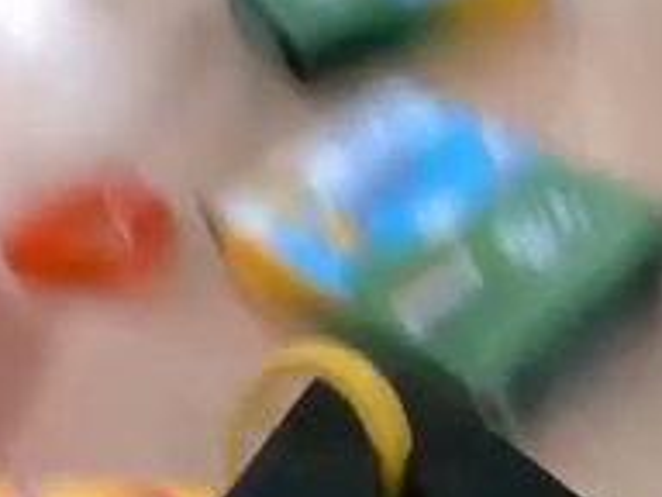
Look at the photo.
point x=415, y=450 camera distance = 9cm
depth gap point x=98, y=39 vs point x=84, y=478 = 17cm
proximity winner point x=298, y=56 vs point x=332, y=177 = Point x=332, y=177
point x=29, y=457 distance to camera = 29cm
